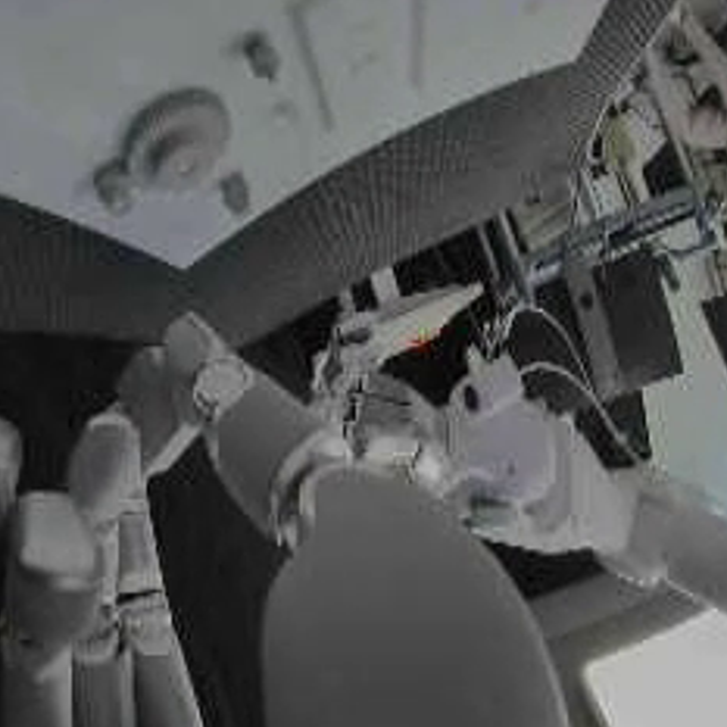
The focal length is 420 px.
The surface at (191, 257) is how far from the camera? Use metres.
0.364 metres
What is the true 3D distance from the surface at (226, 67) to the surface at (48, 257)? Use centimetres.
15.9 centimetres
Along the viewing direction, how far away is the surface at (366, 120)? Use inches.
12.2 inches
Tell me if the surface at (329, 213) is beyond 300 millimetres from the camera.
Yes
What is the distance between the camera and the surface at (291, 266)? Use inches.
21.5 inches
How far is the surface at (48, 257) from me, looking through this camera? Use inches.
9.2 inches
